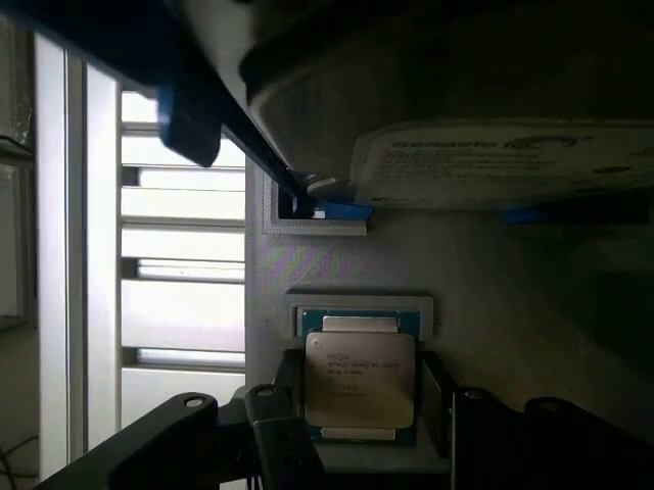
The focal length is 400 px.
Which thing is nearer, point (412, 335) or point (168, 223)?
point (412, 335)

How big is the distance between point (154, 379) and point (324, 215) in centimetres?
10.6

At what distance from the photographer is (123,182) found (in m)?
0.175

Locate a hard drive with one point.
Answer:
(491,163)

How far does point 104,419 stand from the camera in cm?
18.0

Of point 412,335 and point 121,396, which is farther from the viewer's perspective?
point 121,396

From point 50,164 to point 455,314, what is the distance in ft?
0.599

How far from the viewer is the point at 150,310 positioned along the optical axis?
177mm

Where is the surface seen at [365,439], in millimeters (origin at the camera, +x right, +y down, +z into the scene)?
(15, 73, 155)

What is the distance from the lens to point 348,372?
0.485 ft

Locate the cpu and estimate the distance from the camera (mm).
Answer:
(361, 380), 147 mm

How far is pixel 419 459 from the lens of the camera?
16.0cm

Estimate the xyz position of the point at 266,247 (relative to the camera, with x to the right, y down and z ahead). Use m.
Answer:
(-0.025, -0.001, 0.166)

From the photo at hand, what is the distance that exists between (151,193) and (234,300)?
59 millimetres

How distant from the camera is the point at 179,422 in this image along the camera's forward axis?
90 millimetres

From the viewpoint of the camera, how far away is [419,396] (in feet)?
0.484

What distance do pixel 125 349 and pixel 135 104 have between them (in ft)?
0.353

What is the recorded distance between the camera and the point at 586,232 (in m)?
0.153
